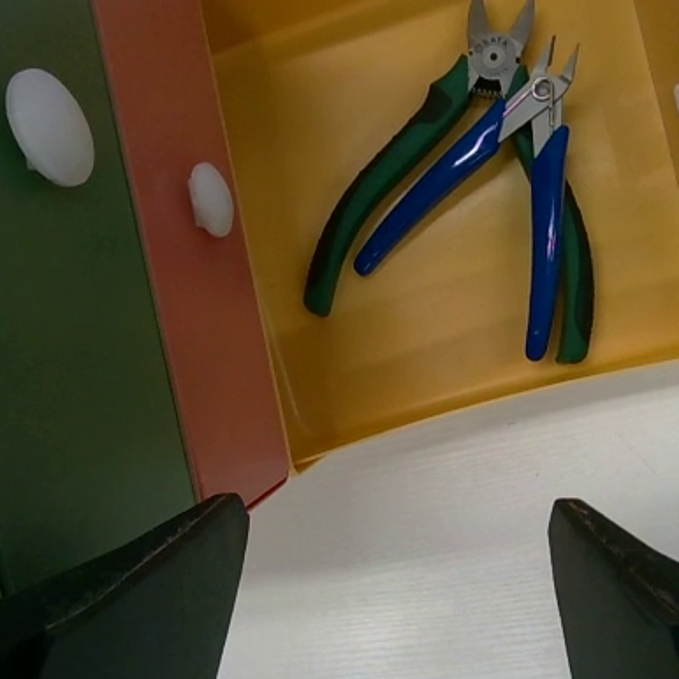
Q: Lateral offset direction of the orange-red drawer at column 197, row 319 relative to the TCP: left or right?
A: left
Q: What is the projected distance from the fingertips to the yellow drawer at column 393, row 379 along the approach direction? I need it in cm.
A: 13.6cm
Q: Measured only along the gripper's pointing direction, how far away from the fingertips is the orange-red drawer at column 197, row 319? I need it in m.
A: 0.066m
